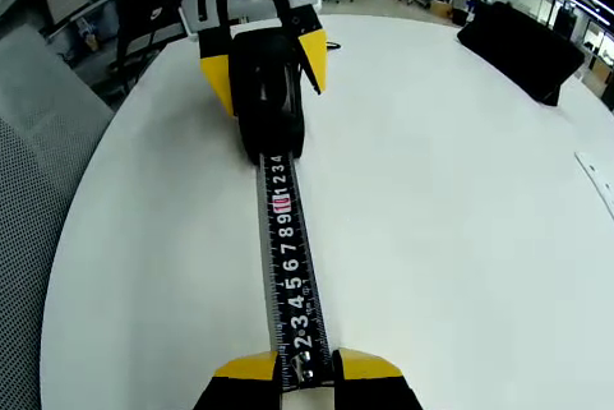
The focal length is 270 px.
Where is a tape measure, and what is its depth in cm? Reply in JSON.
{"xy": [299, 332], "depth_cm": 12.5}
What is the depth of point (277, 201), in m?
0.16
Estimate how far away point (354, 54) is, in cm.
30.2
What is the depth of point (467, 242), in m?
0.15
